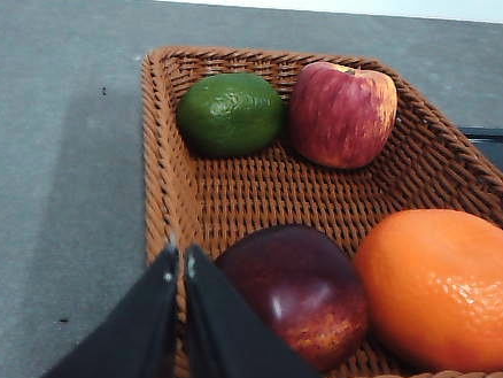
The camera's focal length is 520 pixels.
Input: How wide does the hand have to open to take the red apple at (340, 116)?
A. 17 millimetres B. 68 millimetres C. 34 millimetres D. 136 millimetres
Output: B
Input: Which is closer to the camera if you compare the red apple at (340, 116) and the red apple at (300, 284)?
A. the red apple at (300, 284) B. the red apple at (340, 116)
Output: A
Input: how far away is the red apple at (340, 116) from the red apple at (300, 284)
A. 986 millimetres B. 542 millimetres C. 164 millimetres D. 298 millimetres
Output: C
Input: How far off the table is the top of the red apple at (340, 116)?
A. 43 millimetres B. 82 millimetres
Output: B
